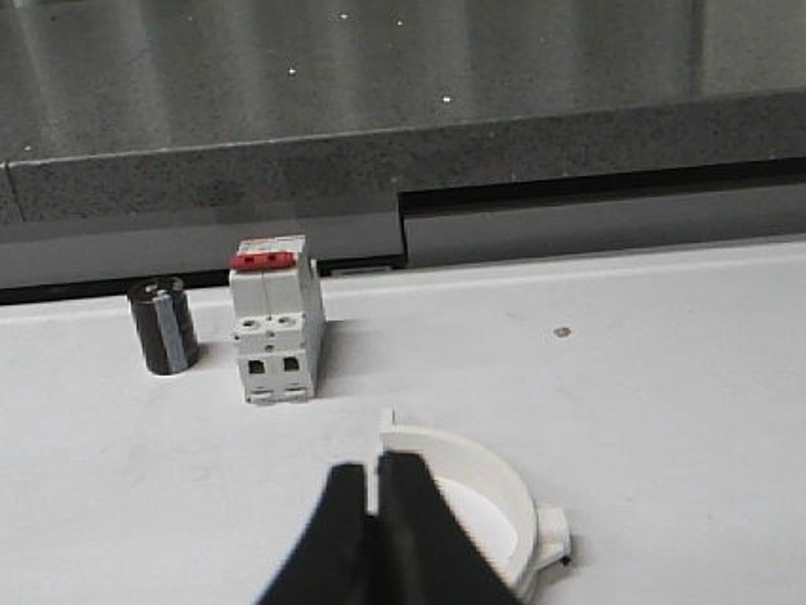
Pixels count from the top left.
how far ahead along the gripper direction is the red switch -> 32.0 cm
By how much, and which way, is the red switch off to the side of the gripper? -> 5.0 cm left
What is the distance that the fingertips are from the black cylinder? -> 39.9 cm
